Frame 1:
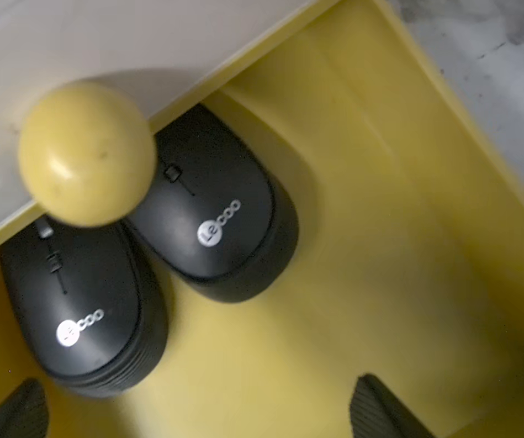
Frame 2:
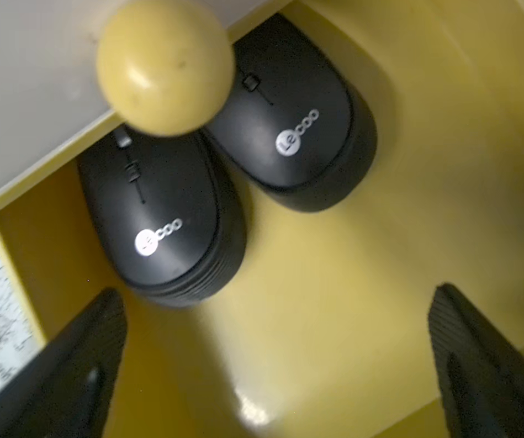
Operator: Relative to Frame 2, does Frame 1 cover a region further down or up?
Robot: Up
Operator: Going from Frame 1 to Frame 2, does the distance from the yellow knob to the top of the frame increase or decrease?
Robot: Decrease
